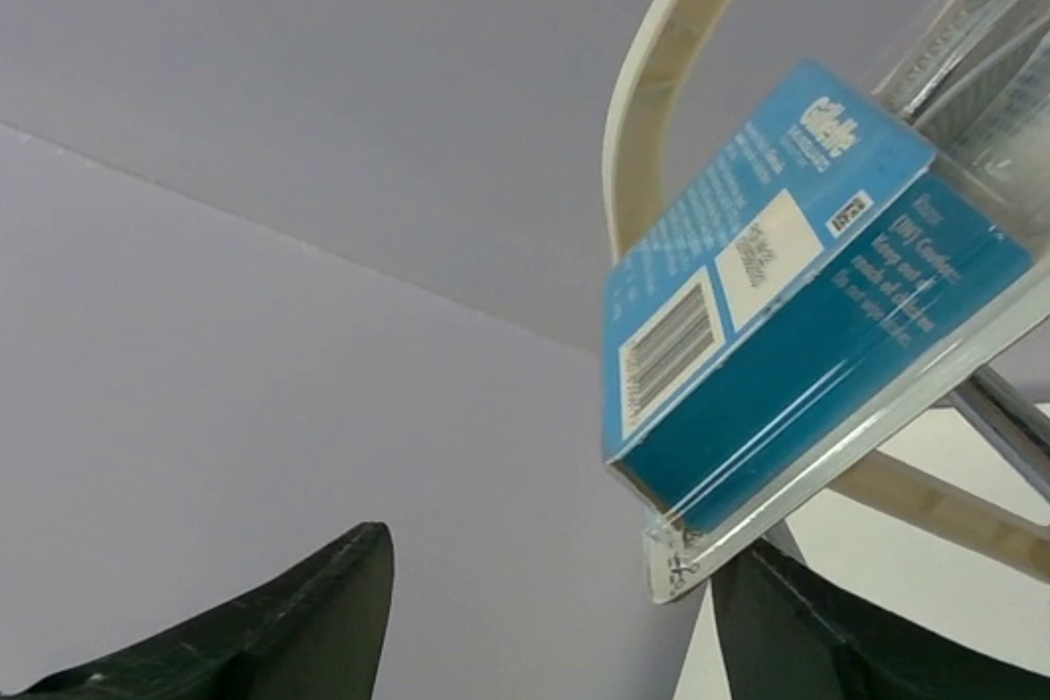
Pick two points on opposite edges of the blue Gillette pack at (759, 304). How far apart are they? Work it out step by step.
Actual size: about 6.2 cm
Endpoints: (603, 447), (933, 148)
Apparent size = sqrt((933 - 603)^2 + (447 - 148)^2) = 445 px
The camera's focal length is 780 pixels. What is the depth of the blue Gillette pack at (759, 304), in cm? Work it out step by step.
Distance = focal length * actual size / apparent size = 780 * 6.2 / 445 = 10.9 cm
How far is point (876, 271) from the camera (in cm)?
10.2
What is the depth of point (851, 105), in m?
0.12
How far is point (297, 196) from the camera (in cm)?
65.2
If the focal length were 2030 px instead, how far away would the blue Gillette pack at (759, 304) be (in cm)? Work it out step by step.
Distance = focal length * actual size / apparent size = 2030 * 6.2 / 445 = 28.3 cm
